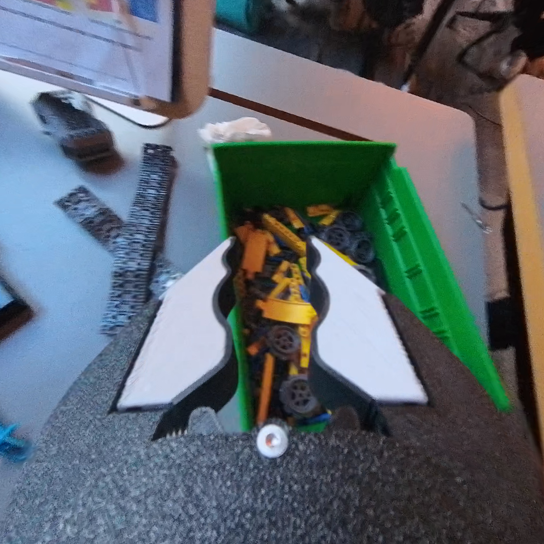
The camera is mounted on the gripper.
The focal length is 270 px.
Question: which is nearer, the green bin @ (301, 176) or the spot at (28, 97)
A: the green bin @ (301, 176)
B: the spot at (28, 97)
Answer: A

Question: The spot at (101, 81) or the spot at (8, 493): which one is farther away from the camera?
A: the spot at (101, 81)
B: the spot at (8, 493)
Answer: A

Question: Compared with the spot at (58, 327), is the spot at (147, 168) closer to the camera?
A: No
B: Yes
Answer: A

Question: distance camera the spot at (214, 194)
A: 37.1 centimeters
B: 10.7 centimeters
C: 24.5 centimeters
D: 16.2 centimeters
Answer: A

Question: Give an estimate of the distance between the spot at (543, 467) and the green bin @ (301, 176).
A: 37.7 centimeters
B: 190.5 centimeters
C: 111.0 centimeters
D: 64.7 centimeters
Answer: A

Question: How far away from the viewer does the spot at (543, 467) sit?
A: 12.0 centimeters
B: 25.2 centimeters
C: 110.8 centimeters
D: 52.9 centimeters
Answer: B

